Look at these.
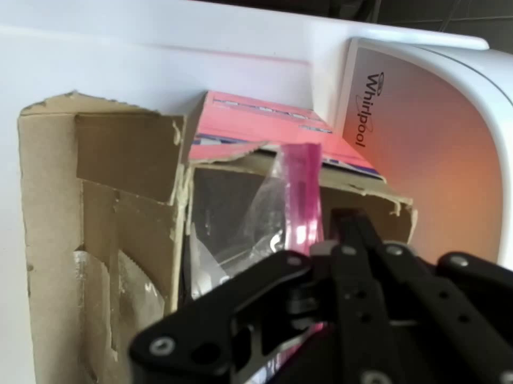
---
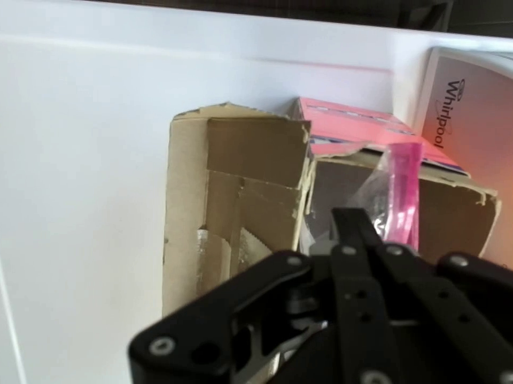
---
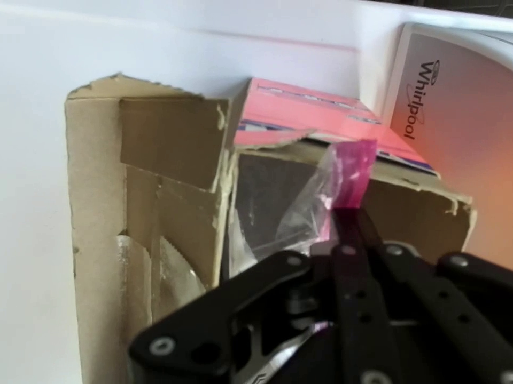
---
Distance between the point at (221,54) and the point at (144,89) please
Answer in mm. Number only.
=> 182
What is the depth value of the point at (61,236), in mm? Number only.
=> 413
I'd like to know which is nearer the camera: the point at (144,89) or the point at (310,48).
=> point at (144,89)
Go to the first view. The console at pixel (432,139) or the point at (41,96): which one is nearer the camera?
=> console at pixel (432,139)
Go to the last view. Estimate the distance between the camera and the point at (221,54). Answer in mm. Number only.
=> 337
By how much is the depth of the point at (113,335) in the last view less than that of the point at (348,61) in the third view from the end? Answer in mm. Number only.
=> 69
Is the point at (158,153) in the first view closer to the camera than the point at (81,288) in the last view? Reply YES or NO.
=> YES
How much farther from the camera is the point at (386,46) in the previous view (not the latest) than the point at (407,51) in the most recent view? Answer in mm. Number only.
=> 56
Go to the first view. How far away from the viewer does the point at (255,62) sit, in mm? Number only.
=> 347
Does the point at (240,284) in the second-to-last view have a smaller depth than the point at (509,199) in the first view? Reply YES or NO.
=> YES
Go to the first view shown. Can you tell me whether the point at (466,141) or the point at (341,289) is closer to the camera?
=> point at (341,289)
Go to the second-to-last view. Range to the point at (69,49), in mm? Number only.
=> 391
